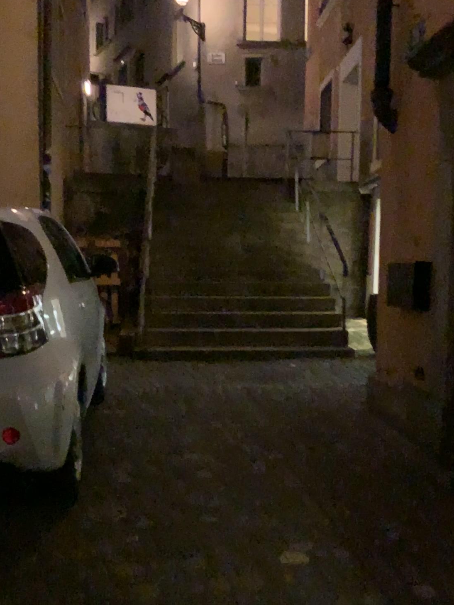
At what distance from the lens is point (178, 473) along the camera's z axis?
358 cm

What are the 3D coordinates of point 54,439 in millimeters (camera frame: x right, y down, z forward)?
(-753, 596, 2867)

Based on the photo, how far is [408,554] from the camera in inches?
106

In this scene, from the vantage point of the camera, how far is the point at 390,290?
4613 millimetres

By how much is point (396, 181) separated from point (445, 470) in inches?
78.5

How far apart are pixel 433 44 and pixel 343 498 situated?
208cm

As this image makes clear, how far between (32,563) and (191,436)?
1732mm

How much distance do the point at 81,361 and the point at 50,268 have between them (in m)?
1.53

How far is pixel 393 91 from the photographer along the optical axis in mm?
4557

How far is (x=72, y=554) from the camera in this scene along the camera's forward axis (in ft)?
8.82

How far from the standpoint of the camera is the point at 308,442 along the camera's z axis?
13.5ft

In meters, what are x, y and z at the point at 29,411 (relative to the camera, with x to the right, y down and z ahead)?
(-0.83, 0.46, 2.77)

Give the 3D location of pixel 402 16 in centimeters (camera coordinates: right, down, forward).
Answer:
(113, -184, 434)

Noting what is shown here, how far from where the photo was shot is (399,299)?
4435mm

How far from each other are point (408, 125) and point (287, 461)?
2.28 m

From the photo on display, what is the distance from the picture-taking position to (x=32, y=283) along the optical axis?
310 centimetres

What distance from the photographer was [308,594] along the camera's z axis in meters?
2.39
